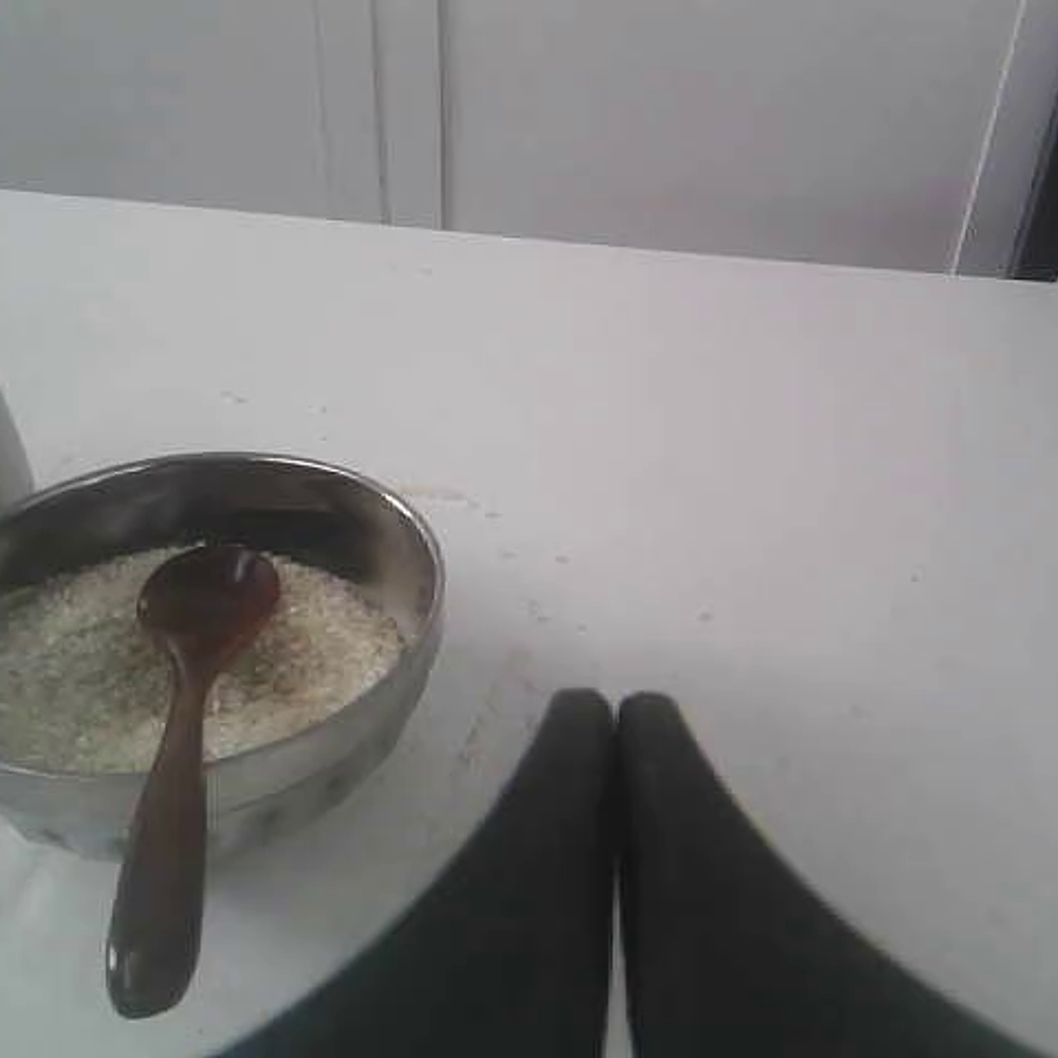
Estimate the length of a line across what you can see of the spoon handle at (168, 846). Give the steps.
True size ≈ 1.4 cm
Edges: (129, 840), (203, 852)
Apparent size = sqrt((203 - 129)^2 + (852 - 840)^2) = 75 px
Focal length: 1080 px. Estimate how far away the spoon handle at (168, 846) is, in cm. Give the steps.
Depth = focal length * true size / apparent size = 1080 * 1.4 / 75 = 20.2 cm
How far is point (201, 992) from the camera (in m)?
0.276
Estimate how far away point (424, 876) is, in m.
0.308
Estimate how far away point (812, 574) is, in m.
0.434
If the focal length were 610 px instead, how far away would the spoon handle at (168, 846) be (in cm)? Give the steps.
Depth = focal length * true size / apparent size = 610 * 1.4 / 75 = 11.4 cm
